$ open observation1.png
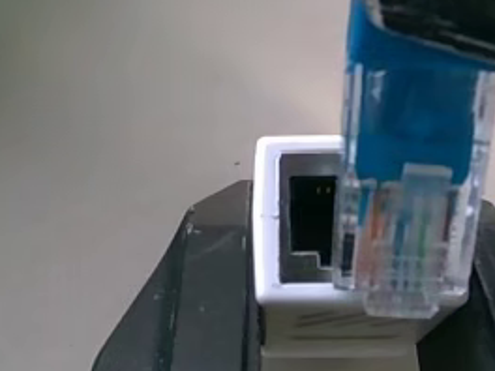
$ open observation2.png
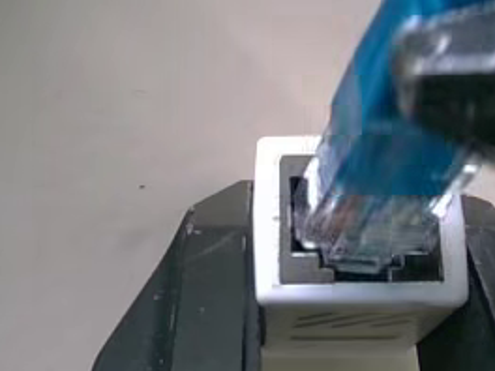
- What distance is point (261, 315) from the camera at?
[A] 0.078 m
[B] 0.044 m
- [A] 0.078 m
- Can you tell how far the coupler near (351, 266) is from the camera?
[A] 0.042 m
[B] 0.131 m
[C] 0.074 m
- [C] 0.074 m
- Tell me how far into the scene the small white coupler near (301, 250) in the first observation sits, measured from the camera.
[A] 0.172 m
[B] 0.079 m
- [B] 0.079 m
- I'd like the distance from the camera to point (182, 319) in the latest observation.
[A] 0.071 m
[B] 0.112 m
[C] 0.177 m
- [A] 0.071 m
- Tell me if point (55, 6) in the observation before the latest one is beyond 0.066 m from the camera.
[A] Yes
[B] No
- [A] Yes
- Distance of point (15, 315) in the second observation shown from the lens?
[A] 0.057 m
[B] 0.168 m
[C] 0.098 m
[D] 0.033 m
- [C] 0.098 m
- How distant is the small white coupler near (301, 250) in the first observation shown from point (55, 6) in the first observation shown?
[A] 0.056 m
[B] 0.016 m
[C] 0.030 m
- [A] 0.056 m
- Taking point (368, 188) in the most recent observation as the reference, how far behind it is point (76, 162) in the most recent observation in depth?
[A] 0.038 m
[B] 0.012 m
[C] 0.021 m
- [A] 0.038 m
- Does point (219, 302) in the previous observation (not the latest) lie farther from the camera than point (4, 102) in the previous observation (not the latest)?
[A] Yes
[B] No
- [B] No
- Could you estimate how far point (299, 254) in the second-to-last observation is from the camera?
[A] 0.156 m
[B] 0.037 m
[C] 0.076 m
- [C] 0.076 m
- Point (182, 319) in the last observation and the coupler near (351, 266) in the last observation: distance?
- 0.017 m
